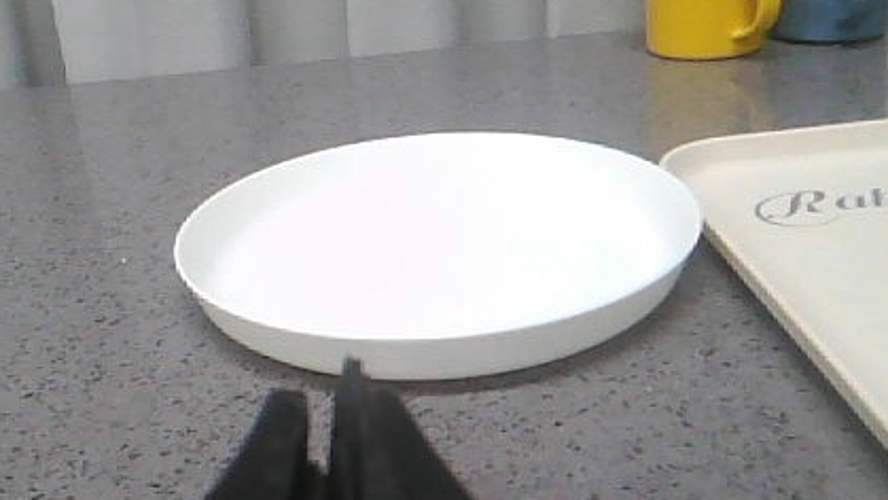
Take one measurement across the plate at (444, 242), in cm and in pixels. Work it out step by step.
Actual span ≈ 17.2 cm
Edge pixels: (179, 274), (697, 239)
Span in pixels = √((697 − 179)² + (274 − 239)²) = 519 px
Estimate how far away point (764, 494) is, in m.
0.245
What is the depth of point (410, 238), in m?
0.407
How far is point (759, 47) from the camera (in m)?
0.621
